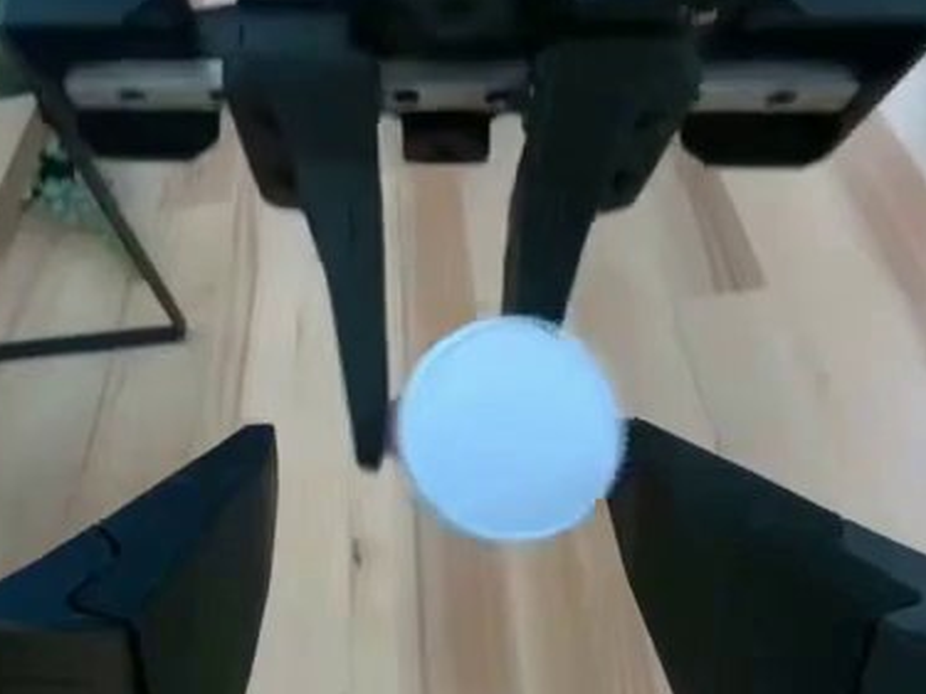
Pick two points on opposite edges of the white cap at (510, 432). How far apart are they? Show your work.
True span ≈ 2.5 cm
Edge pixels: (416, 482), (606, 382)
Apparent span = √((606 - 416)² + (482 - 382)²) = 215 px
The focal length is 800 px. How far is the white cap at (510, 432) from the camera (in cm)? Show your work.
Depth = focal length · true span / apparent span = 800 · 2.5 / 215 = 9.3 cm
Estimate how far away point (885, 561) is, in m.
0.066
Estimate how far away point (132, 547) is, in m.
0.070
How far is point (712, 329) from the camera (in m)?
0.352
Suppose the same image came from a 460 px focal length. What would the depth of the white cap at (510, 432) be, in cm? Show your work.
Depth = focal length · true span / apparent span = 460 · 2.5 / 215 = 5.3 cm
